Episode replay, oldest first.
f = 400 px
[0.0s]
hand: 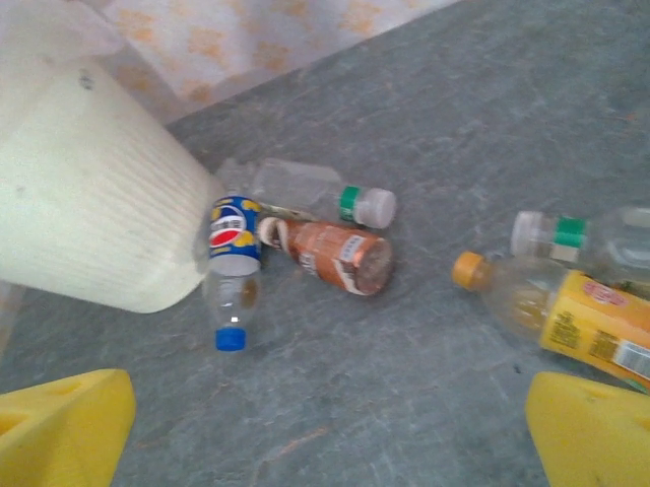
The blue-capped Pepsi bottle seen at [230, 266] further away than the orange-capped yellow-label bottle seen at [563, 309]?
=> yes
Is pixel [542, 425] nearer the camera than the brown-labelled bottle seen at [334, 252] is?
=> yes
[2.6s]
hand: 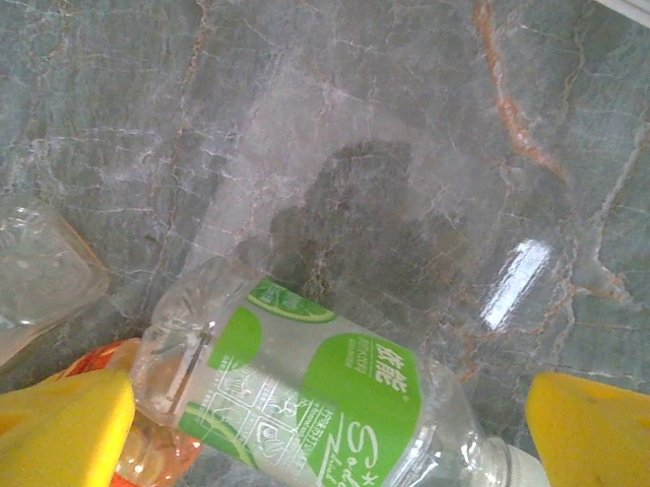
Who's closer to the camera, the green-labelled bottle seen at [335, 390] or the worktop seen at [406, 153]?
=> green-labelled bottle
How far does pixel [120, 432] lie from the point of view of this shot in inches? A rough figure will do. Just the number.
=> 4
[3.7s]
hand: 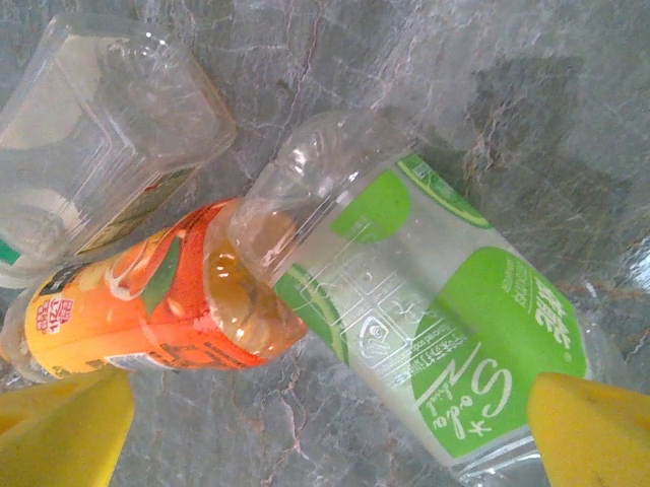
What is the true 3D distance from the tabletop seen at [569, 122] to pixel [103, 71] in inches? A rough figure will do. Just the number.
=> 6
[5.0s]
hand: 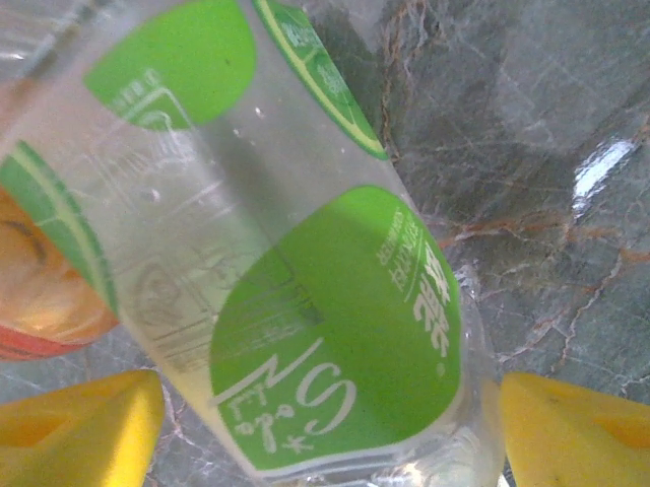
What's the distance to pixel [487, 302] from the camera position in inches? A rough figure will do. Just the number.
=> 4
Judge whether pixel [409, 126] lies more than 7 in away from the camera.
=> no
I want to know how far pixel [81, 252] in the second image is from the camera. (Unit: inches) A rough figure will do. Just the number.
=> 7
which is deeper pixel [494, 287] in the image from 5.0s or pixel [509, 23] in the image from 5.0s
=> pixel [494, 287] in the image from 5.0s
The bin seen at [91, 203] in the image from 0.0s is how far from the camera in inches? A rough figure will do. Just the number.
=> 14
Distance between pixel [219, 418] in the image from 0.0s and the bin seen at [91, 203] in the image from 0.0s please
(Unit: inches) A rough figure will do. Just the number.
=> 10
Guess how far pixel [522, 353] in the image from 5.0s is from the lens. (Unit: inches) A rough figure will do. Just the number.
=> 5
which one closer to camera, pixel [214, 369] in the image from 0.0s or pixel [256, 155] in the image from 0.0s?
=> pixel [214, 369] in the image from 0.0s
